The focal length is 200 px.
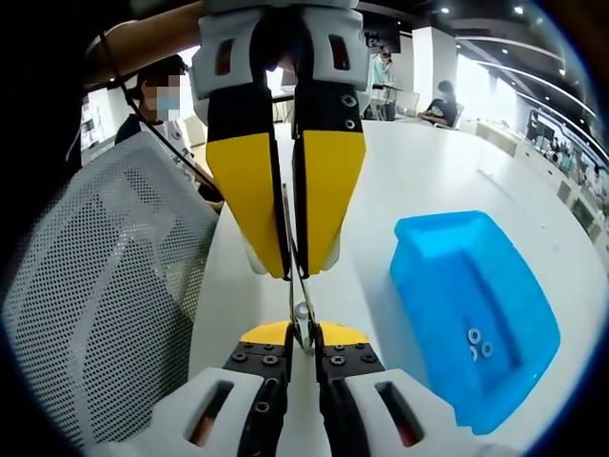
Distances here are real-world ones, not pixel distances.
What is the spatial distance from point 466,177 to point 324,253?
434 millimetres

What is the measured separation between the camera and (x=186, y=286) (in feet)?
0.58

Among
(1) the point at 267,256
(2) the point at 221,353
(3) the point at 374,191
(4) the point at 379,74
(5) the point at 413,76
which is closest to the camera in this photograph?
(1) the point at 267,256

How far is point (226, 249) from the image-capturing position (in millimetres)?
205

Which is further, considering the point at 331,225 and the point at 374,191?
the point at 374,191

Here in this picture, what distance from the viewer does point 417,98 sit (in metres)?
2.43

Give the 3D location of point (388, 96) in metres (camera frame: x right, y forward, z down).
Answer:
(0.932, 1.772, -1.546)

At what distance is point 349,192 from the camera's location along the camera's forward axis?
60 millimetres

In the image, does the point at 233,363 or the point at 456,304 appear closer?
the point at 233,363

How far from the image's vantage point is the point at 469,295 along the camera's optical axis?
13.6 centimetres

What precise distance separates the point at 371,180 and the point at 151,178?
0.31m

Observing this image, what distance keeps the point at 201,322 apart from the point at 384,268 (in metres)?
0.17

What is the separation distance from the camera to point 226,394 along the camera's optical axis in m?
0.05

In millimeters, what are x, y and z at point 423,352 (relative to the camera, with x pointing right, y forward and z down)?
(85, 109, 87)

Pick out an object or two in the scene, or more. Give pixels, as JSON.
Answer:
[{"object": "small ring", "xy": [302, 310]}, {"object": "thin metal tweezers", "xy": [290, 239]}]

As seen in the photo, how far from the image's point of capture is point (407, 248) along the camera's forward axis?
0.13 metres

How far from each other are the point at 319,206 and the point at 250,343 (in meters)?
0.07

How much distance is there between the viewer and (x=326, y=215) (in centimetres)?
6.1
